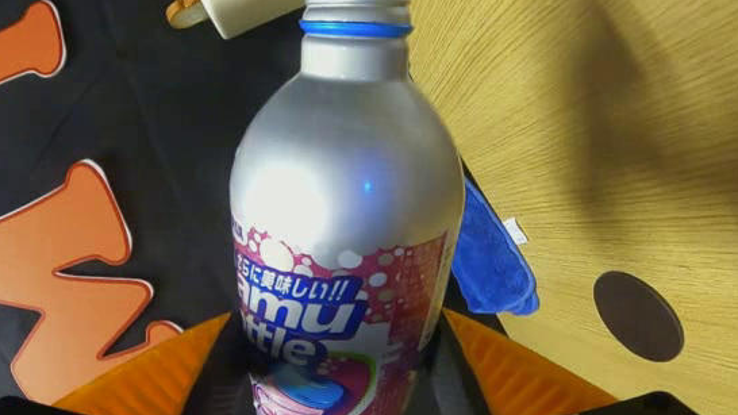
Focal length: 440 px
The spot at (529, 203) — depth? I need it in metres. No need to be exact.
0.35 metres
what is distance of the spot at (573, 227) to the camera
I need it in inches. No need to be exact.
12 inches
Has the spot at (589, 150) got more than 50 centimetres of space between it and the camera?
no
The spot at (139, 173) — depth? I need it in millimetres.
501 millimetres
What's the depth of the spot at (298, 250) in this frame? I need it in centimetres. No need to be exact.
9 centimetres
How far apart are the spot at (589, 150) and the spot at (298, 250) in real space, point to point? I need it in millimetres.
213 millimetres
